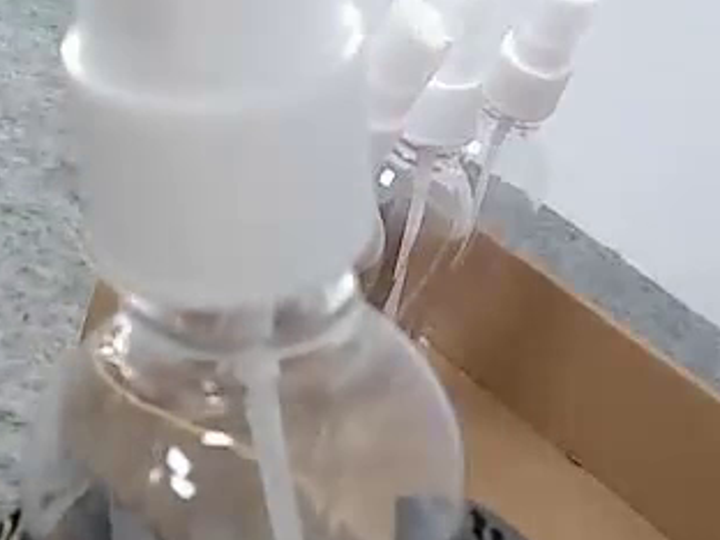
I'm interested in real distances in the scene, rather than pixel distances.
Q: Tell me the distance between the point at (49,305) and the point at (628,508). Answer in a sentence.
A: It comes to 0.224 m.
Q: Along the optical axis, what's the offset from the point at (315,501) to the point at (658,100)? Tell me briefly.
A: 0.457 m, approximately.
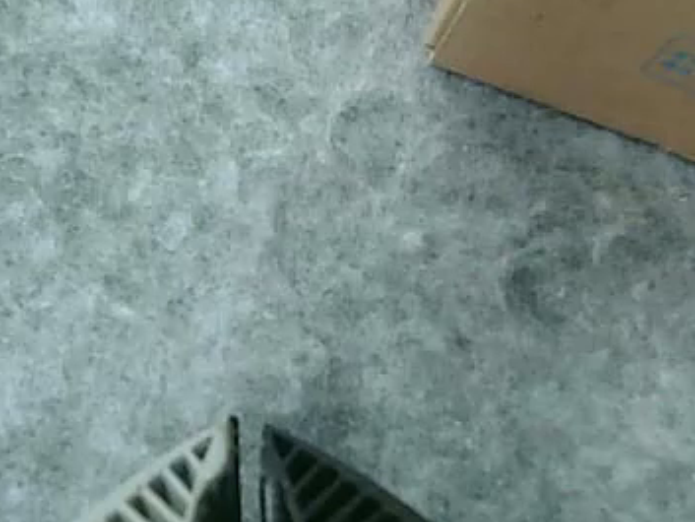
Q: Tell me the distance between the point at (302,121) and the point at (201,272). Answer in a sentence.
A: It comes to 0.032 m.
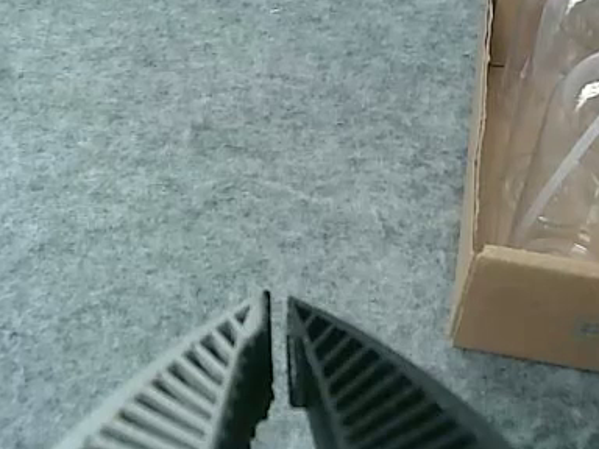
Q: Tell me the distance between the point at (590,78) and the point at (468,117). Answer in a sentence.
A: It comes to 0.119 m.
